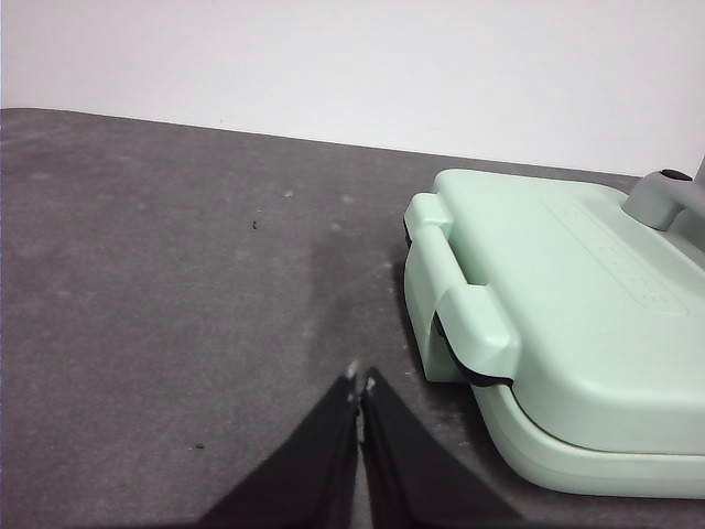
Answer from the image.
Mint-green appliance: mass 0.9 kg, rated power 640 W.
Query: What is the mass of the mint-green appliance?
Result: 0.9 kg
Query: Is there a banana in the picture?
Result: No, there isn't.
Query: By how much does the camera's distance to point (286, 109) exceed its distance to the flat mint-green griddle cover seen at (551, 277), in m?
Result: by 0.402 meters
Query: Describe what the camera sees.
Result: A pale mint-green appliance with a smooth, rounded lid and a grey handle sits on the right side of a dark grey surface. The rest of the surface is mostly bare apart from a few tiny specks, with a plain white background behind it. Dark gripper fingers reach in from the bottom edge.
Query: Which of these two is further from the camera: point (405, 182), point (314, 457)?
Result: It's point (405, 182).
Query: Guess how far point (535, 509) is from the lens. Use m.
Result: Maybe 0.244 meters.
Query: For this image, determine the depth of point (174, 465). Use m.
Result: 0.234 meters, roughly.
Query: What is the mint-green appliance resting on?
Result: The mint-green appliance is resting on a dark grey surface.
